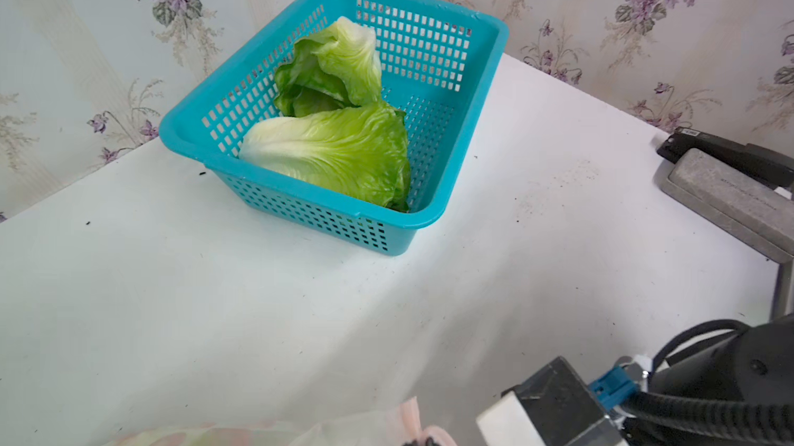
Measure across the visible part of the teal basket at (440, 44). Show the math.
Real size ≈ 26.4 cm
Edge pixels: (228, 59), (467, 146)
Size in pixels = √((467 - 228)² + (146 - 59)²) = 254 px
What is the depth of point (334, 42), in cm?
40.7
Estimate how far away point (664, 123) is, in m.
0.614
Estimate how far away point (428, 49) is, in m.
0.505
